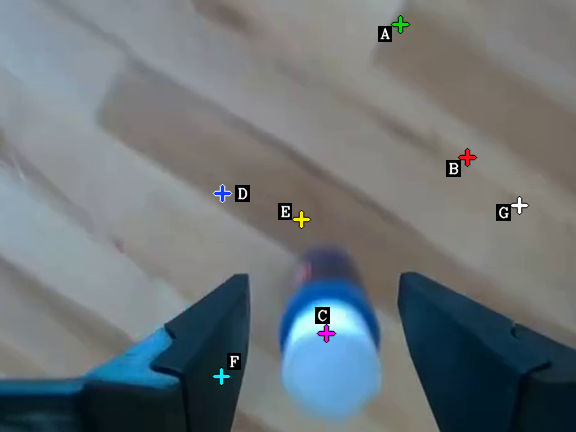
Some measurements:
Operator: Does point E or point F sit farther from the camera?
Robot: Point E.
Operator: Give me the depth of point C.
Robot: 109 millimeters.
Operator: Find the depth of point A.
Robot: 190 millimeters.
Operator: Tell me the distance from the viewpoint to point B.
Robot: 195 millimeters.
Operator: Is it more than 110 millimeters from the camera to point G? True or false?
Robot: True.
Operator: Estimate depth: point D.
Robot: 207 millimeters.
